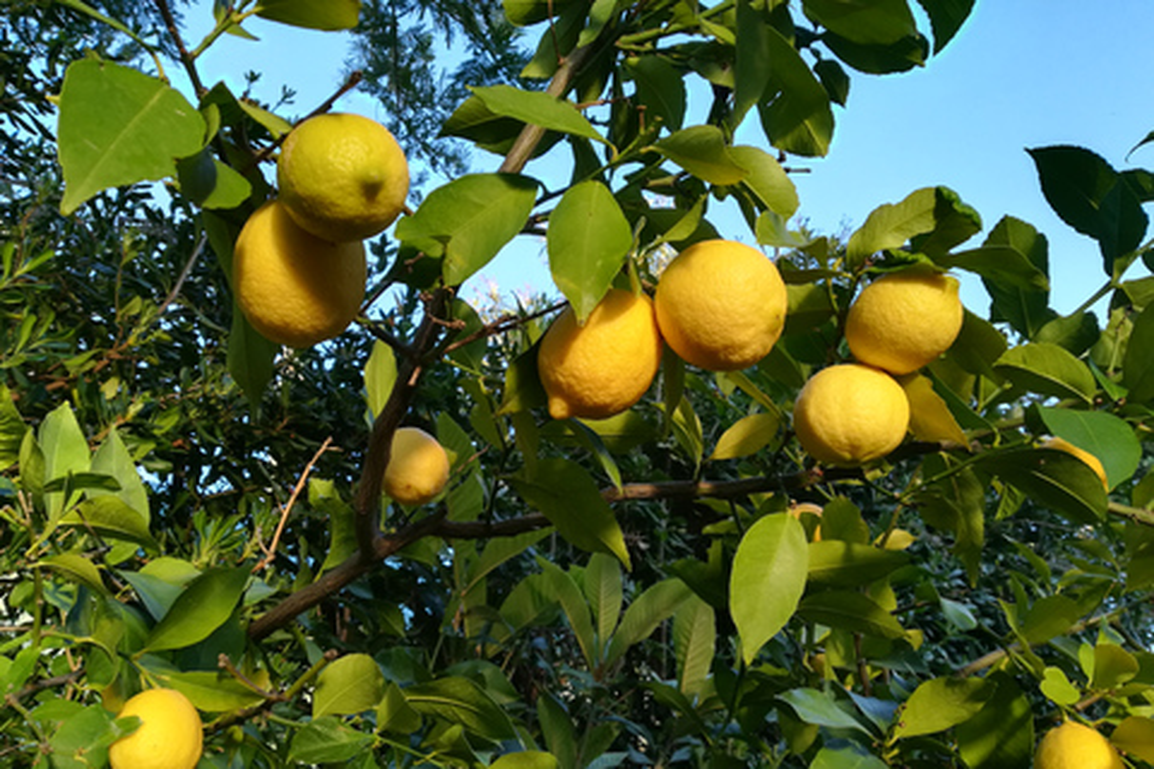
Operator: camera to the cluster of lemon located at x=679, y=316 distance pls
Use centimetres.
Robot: 60.9
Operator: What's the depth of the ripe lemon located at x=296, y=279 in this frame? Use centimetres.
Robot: 56.7
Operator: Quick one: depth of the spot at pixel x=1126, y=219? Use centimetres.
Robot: 78.4
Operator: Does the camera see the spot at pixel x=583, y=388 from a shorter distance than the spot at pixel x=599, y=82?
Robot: Yes
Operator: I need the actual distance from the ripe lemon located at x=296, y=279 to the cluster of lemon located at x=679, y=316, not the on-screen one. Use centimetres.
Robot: 19.2
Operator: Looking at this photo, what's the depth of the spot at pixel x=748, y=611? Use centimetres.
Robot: 61.3
